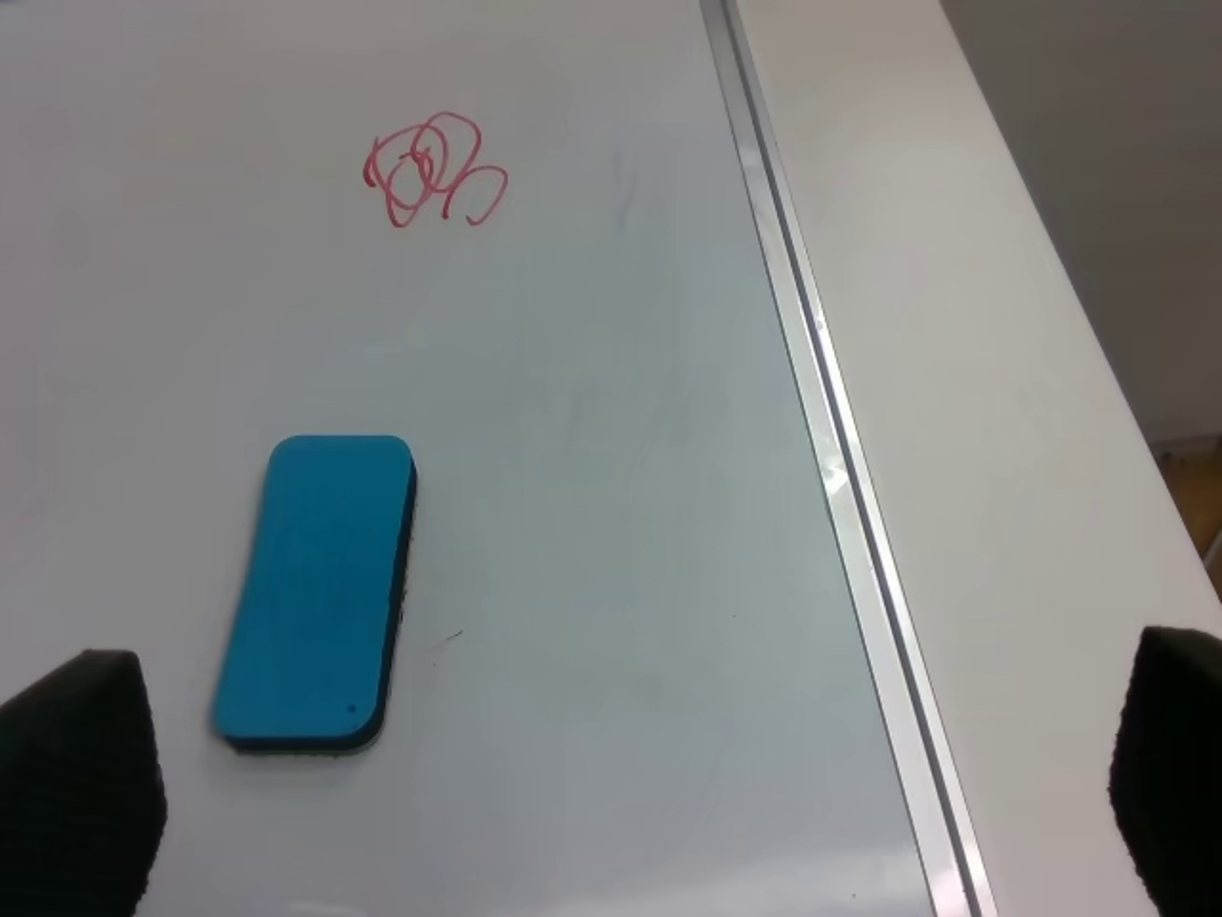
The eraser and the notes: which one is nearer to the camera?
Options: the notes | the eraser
the eraser
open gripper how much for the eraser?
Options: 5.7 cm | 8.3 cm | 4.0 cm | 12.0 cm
5.7 cm
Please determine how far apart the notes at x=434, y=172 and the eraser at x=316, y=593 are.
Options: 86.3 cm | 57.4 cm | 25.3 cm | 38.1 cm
25.3 cm
